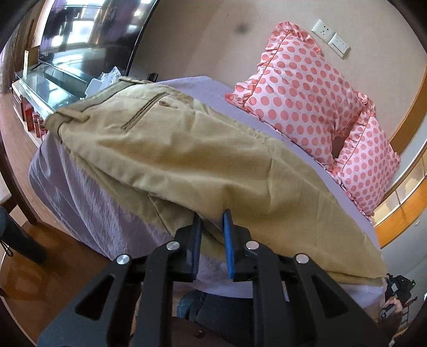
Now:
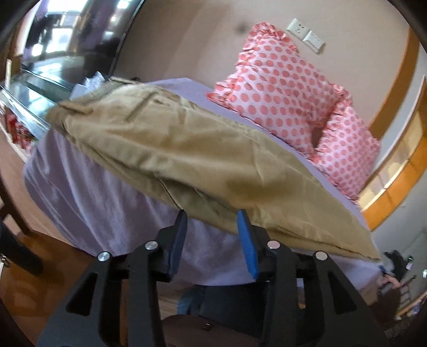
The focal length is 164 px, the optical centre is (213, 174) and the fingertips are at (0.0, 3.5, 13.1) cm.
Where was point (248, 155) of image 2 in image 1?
[263, 167]
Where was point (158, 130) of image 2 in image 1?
[159, 140]
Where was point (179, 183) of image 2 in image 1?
[175, 204]
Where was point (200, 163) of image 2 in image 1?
[202, 180]
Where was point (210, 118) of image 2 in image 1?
[223, 124]
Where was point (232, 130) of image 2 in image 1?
[248, 137]
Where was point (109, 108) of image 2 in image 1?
[108, 113]
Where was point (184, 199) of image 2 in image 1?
[178, 224]
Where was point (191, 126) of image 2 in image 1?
[200, 132]
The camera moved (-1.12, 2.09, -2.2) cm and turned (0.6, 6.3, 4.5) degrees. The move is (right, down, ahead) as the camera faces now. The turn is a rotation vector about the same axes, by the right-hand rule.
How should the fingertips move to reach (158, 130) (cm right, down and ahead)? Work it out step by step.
Same point in image 1: (159, 140)
Lens distortion: small
With the camera's turn undone = (159, 140) rotated by (-0.6, -6.3, -4.5) degrees = (136, 146)
Disparity in x = 136 − 158 = -22 px
Pixels from centre = 136 − 213 = -77 px
Depth = (focal length × move right − pixels from centre × move ahead) / disparity = (164 × (-1.12) − (-77) × (-2.2)) / (-22) = (-183.68 − 169.4) / (-22) = -353.08 / (-22) = 16.0 cm
Right of the camera ≈ -5.7 cm
Down from the camera ≈ -4.5 cm
Offset = (right, down, depth) − fingertips = (-5.7, -4.5, 16.0) − (0.0, 3.5, 13.1) = (-5.7, -8.0, 2.9) cm
Between the fingers? no
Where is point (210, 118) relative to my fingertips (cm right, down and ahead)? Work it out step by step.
Same point in image 1: (223, 124)
Lens distortion: small
With the camera's turn undone = (223, 124) rotated by (-0.6, -6.3, -4.5) degrees = (201, 126)
Disparity in x = 201 − 210 = -9 px, too small to triangulate
Depth by eye ≈ 22.5 cm
Right of the camera ≈ -0.4 cm
Down from the camera ≈ -8.0 cm
Offset = (right, down, depth) − fingertips = (-0.4, -8.0, 22.5) − (0.0, 3.5, 13.1) = (-0.4, -11.5, 9.4) cm
Between the fingers? no
